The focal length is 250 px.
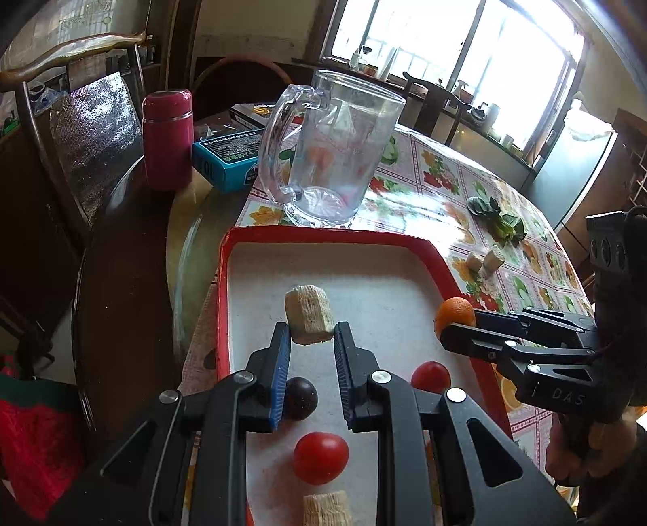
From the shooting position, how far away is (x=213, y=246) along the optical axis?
21.6 cm

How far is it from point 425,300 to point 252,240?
0.171 m

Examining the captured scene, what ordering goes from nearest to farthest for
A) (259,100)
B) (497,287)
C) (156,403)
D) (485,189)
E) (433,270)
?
(156,403), (433,270), (497,287), (485,189), (259,100)

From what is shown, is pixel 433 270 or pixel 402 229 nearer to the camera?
pixel 433 270

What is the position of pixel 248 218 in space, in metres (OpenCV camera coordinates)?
(-0.063, -0.047, 0.243)

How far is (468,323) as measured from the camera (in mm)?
142

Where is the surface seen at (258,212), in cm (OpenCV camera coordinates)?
(-5.5, -5.5, 25.3)

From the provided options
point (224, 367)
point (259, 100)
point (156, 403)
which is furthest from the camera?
point (259, 100)

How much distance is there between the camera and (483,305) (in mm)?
247

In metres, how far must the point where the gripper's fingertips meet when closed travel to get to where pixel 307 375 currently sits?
0.047

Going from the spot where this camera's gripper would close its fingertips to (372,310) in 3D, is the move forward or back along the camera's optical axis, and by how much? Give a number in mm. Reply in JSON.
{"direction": "forward", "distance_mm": 72}

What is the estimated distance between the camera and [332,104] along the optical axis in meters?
0.158

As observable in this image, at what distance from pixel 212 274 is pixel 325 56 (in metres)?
1.624

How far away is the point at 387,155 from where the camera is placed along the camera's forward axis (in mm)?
370

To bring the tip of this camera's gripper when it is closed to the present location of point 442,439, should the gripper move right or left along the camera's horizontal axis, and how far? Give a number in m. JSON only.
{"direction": "right", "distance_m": 0.041}

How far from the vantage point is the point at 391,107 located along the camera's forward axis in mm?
167

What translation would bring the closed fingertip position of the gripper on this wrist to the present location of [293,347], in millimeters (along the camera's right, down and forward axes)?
(-12, 23, 36)

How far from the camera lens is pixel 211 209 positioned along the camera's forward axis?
24.4cm

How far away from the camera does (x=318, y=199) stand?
0.225 metres

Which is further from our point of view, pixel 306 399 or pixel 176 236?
pixel 176 236

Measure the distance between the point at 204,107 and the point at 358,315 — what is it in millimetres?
1788

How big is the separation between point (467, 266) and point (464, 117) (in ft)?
5.150

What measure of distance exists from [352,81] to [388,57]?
1.508m

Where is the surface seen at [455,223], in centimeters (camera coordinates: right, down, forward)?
(22.8, -6.6, 34.3)

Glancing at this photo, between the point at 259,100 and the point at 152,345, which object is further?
the point at 259,100

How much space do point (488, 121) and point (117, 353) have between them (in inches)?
79.35

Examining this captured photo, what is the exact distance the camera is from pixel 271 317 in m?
0.177
